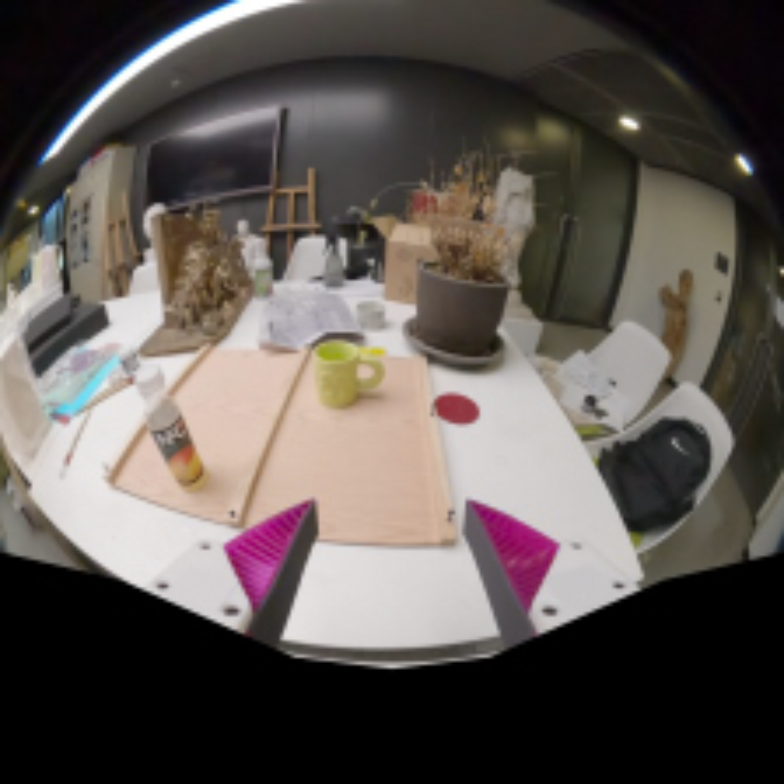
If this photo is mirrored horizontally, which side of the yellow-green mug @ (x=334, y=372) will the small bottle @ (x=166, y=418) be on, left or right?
right
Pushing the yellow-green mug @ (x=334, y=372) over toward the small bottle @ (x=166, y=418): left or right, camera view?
left
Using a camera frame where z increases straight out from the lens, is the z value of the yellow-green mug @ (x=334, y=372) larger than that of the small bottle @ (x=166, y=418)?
yes
